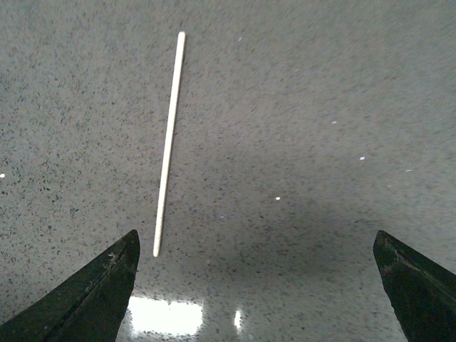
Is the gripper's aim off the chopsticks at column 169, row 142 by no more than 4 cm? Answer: no
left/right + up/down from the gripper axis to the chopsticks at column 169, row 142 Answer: 6.4 cm to the left, then 3.8 cm down
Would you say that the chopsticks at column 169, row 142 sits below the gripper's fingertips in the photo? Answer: no
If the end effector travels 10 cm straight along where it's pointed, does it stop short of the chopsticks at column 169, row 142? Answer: yes
